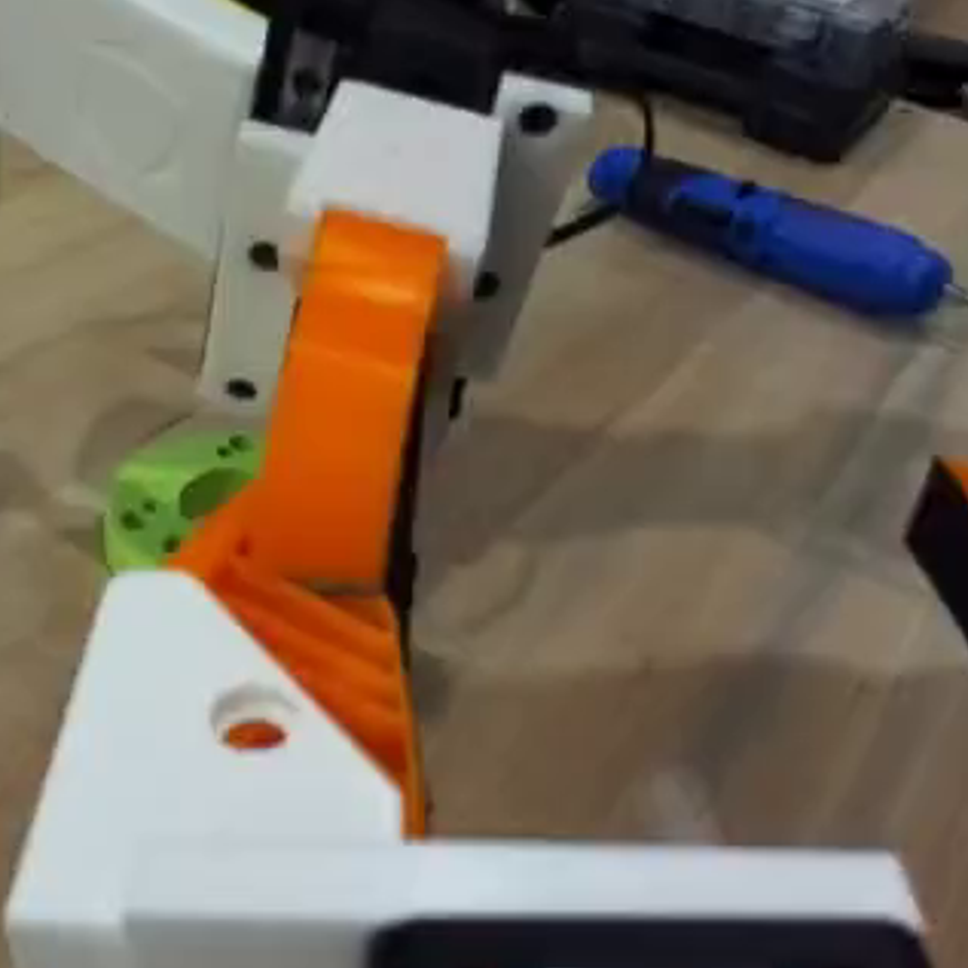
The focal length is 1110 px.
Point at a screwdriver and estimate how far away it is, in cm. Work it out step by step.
Pixel: (810, 245)
Edge pixels: (773, 277), (798, 198)
Apparent span = sqrt((798 - 773)^2 + (277 - 198)^2) = 83 px
Real span: about 4.4 cm
Depth = focal length * real span / apparent span = 1110 * 4.4 / 83 = 58.8 cm
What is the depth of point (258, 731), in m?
0.11
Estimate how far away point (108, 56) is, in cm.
25.6
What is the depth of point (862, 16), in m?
0.75
